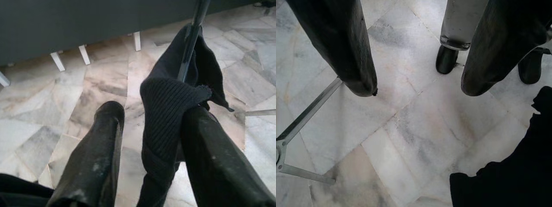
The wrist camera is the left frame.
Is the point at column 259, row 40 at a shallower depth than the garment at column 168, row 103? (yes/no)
No
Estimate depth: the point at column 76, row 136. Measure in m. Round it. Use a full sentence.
The point at column 76, row 136 is at a depth of 0.91 m.
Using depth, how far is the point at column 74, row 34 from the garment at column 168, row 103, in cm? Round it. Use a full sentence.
The distance separating the point at column 74, row 34 and the garment at column 168, row 103 is roughly 104 cm.
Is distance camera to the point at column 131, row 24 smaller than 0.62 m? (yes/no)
No
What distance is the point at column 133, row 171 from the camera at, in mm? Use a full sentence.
From the viewpoint of this photo, the point at column 133, row 171 is 780 mm away.
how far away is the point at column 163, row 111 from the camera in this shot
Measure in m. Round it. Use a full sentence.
The range from the camera to the point at column 163, row 111 is 0.08 m.
